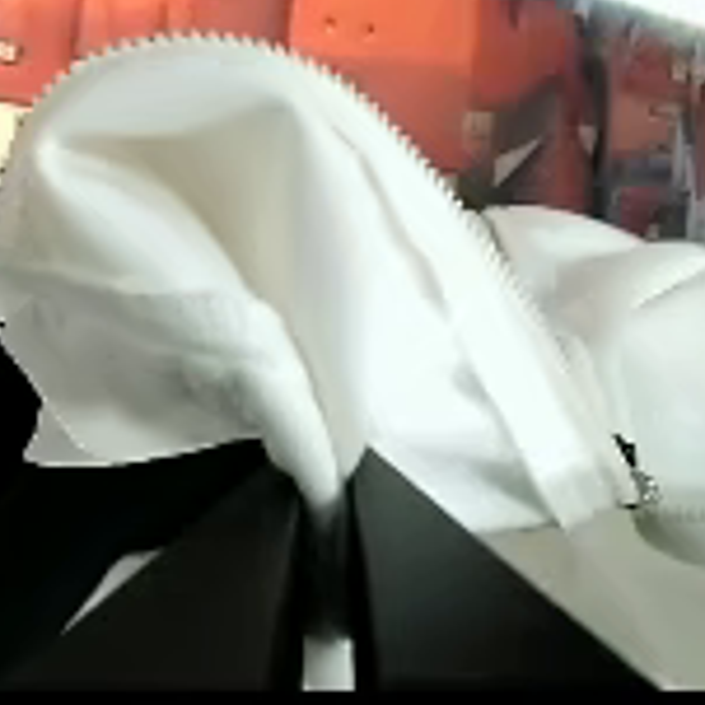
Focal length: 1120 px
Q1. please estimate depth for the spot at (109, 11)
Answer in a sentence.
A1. The photo places the spot at (109, 11) at a depth of 33.6 cm.

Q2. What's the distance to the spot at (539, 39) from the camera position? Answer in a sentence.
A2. Along the camera's viewing axis, the spot at (539, 39) is 44.5 cm out.

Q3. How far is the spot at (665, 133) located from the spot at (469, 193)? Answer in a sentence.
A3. The real-world distance between the spot at (665, 133) and the spot at (469, 193) is approximately 11.7 cm.

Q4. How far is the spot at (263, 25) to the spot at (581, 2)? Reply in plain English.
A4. Straight-line distance, the spot at (263, 25) to the spot at (581, 2): 15.2 cm.

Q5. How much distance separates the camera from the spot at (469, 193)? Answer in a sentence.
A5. Measured from the camera, the spot at (469, 193) is 44.1 cm away.

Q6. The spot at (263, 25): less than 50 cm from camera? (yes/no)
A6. yes

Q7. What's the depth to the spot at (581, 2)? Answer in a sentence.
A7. In this image, the depth of the spot at (581, 2) is roughly 45.3 cm.

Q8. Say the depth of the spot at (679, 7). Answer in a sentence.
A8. The z-distance from the camera to the spot at (679, 7) is 48.9 cm.

